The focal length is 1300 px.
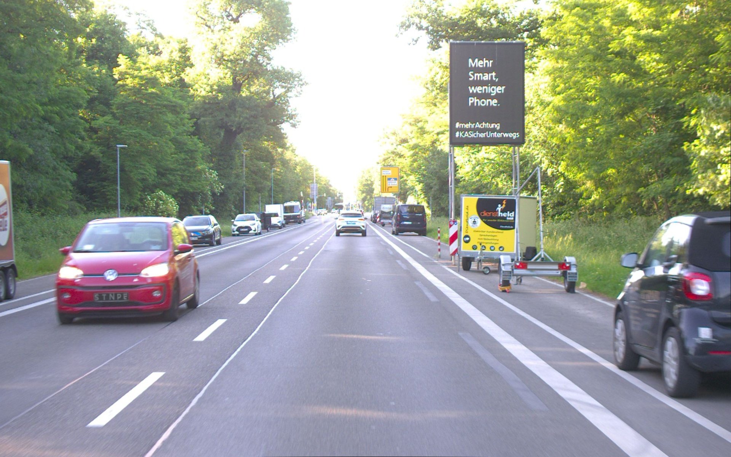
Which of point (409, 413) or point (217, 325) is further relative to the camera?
point (217, 325)

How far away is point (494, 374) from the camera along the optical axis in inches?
480

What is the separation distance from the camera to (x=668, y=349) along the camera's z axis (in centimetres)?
1131

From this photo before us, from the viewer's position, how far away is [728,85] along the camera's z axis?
124ft

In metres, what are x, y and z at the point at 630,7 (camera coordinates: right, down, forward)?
(8.63, -6.95, 42.09)

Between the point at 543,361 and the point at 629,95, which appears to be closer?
the point at 543,361

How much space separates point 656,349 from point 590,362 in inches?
67.3

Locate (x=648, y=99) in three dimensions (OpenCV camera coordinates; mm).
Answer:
(8544, -3699, 39102)

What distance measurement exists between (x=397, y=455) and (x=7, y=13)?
4521cm

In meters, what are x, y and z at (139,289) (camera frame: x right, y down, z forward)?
(-3.07, 0.90, 17.93)

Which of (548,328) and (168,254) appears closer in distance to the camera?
(548,328)

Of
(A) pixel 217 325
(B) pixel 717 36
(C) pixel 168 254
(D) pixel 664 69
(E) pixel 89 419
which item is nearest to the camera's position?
(E) pixel 89 419

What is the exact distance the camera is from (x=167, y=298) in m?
18.0

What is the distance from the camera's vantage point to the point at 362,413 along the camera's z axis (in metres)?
9.73

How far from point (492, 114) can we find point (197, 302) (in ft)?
71.6

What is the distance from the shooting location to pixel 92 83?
2903 inches

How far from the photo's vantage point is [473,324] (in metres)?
17.6

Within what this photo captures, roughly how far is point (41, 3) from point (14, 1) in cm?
445

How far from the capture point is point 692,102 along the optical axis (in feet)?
111

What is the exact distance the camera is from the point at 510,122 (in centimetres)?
3924

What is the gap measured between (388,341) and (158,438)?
22.0 feet

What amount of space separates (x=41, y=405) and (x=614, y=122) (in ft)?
120

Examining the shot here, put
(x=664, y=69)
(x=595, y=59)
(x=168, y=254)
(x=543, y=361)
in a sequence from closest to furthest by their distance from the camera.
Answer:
1. (x=543, y=361)
2. (x=168, y=254)
3. (x=664, y=69)
4. (x=595, y=59)
